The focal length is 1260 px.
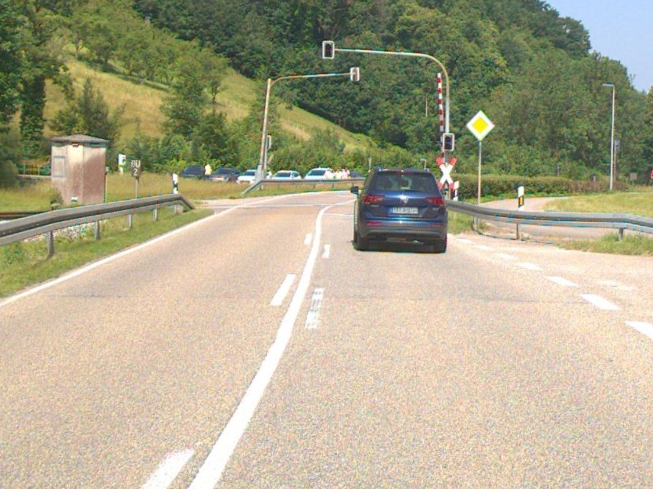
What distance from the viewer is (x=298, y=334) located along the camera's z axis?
1236cm

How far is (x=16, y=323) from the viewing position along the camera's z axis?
44.0 ft

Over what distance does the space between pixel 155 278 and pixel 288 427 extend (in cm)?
1069

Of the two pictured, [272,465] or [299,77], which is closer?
[272,465]

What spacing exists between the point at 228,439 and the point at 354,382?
2200 mm

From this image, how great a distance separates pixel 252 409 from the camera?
8.45m

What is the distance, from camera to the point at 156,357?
10.8 m

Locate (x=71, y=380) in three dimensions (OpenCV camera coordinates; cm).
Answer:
(-190, 97, 978)

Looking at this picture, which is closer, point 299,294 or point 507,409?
point 507,409

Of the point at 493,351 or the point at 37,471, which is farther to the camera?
the point at 493,351

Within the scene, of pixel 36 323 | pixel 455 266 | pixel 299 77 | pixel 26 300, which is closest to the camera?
pixel 36 323

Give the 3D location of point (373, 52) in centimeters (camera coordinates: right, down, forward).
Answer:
(179, -707, 4852)

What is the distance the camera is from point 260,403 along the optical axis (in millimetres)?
8677

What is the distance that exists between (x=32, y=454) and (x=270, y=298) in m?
8.58

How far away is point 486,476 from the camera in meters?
6.71

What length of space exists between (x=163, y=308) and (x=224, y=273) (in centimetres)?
461

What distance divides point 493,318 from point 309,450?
6873 millimetres

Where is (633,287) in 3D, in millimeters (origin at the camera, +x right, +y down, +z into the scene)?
(4513, 603, 18371)

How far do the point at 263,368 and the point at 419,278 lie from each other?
8.96 meters

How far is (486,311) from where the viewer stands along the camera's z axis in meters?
14.6

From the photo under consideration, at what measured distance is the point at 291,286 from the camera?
1745 cm

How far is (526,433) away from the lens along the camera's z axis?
25.2ft

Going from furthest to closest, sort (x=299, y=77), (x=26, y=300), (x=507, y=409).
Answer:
1. (x=299, y=77)
2. (x=26, y=300)
3. (x=507, y=409)
